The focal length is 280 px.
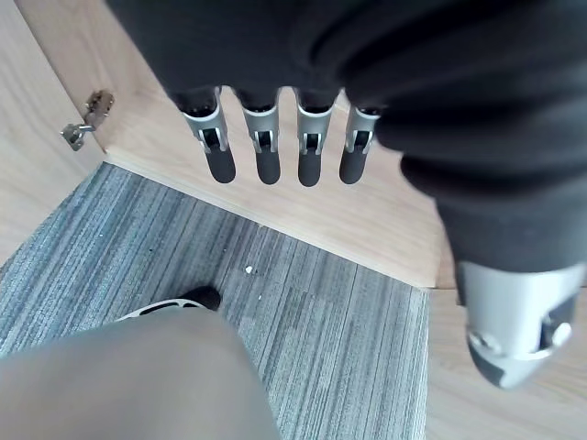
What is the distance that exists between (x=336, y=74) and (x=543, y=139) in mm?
35

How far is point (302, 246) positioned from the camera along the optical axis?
696mm

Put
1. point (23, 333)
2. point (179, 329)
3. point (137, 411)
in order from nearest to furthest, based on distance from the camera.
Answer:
1. point (137, 411)
2. point (179, 329)
3. point (23, 333)

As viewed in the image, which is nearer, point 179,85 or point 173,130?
point 179,85

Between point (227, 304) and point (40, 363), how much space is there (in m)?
0.51

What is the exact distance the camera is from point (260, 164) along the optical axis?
6.33 inches

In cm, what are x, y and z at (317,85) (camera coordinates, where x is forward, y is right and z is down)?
(6.1, 0.4, -3.1)

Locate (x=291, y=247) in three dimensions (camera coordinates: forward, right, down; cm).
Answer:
(68.4, -2.6, 4.7)

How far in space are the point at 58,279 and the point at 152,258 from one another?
15.8 cm

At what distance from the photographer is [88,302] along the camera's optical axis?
0.52 m

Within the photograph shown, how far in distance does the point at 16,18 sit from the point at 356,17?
374 millimetres

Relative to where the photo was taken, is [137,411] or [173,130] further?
[173,130]

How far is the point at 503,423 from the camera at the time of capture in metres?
0.52

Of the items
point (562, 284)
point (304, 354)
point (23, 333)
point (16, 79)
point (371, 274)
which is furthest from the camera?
point (371, 274)

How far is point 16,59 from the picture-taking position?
0.887ft

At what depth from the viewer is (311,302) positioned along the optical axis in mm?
677

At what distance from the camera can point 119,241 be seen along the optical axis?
1.828 ft

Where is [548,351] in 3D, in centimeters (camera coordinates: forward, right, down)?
(5.8, 5.2, 2.6)

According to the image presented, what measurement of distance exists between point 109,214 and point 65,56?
12.14 inches

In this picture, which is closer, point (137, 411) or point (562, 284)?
point (562, 284)

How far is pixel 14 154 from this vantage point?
13.29 inches

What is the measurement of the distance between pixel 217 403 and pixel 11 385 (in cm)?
7.8

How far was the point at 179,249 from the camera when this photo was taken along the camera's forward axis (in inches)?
23.34
